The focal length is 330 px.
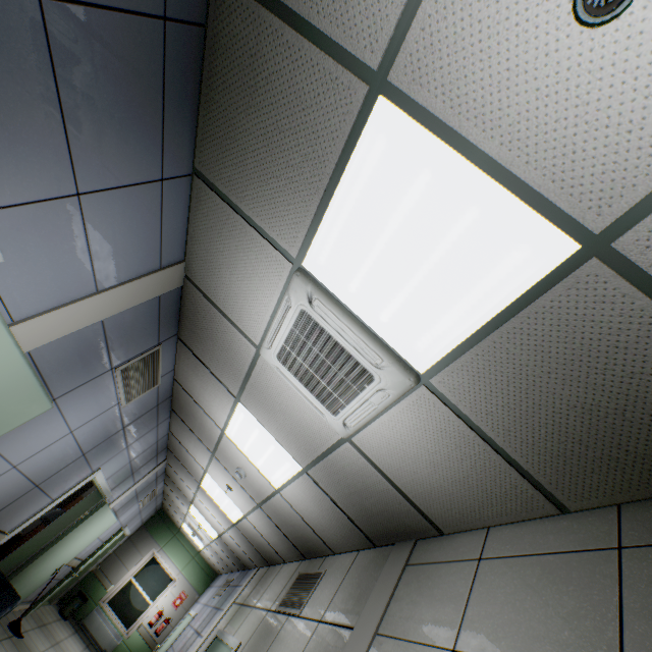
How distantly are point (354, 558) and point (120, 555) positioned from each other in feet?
36.2

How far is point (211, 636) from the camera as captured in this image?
5.65m

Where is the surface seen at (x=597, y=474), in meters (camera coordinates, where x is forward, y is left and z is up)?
(1.49, -1.24, -0.68)

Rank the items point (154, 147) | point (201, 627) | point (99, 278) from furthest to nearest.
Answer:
point (201, 627)
point (99, 278)
point (154, 147)

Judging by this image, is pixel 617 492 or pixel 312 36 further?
pixel 617 492

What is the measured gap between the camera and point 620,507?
4.90ft

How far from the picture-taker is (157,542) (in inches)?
432

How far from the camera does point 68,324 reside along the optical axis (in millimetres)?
2291

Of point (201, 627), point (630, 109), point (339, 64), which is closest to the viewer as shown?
point (630, 109)

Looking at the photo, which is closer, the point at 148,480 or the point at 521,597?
the point at 521,597

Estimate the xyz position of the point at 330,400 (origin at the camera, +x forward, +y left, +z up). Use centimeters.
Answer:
(236, -3, -54)

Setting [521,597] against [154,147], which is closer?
[521,597]

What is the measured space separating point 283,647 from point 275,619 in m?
0.81

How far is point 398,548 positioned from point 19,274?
3308 millimetres

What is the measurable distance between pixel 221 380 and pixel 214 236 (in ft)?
5.49

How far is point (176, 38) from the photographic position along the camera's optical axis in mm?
1571

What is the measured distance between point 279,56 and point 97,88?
837 mm

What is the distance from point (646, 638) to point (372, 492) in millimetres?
1805

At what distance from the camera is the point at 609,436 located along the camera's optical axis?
1381mm

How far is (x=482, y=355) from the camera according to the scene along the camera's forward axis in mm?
1553

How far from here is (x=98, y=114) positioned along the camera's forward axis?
155cm

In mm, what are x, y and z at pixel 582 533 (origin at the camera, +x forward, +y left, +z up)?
(1550, -1218, -986)

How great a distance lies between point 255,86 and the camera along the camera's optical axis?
1603 mm
